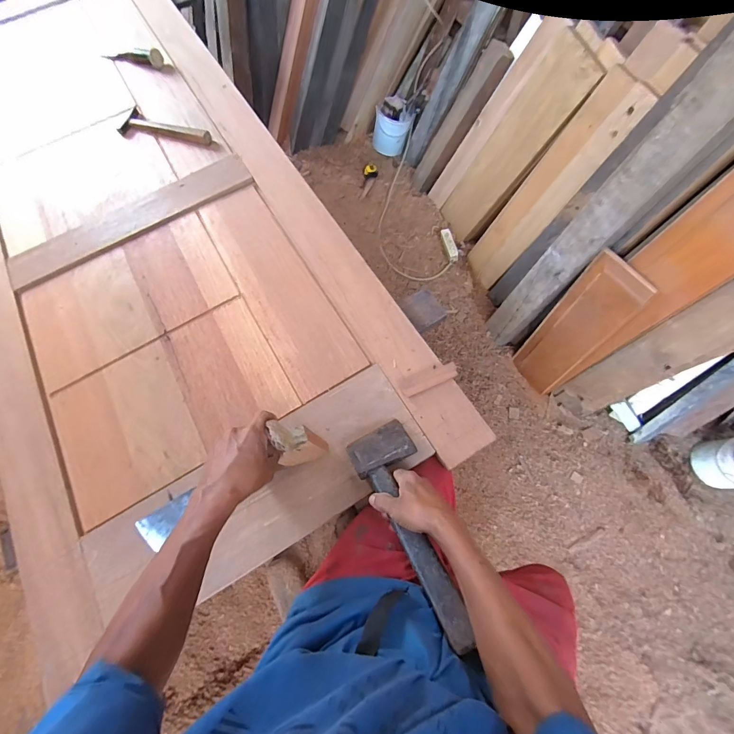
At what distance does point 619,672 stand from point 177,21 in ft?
8.262

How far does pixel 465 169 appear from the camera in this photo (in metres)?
1.531

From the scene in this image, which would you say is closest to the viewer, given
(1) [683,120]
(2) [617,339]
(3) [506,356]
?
(1) [683,120]

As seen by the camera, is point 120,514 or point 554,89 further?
point 554,89

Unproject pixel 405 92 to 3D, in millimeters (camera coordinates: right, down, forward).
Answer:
(189, -1361, 1789)

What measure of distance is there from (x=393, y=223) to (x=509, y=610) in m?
1.609

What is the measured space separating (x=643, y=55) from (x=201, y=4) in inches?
72.43

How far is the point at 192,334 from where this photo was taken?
77.4 centimetres

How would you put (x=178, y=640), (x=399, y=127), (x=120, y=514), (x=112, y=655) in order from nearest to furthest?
(x=112, y=655) → (x=178, y=640) → (x=120, y=514) → (x=399, y=127)

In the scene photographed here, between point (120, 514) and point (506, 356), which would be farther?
point (506, 356)

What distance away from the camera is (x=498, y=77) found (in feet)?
4.433

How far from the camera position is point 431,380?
686mm

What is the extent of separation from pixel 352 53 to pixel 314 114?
0.944 feet

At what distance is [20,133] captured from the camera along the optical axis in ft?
3.347

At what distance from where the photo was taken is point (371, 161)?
6.141ft

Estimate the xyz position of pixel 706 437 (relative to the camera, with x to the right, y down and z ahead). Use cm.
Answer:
(128.8, 26.7, 136.9)

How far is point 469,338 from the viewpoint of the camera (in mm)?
1517

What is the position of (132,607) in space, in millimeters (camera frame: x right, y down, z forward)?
(-247, 253, 379)

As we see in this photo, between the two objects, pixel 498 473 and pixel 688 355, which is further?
pixel 498 473

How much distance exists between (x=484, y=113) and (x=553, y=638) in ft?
5.453

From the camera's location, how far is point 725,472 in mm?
1264

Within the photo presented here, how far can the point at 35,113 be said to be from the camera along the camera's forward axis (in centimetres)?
104.4

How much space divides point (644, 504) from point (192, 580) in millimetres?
1520
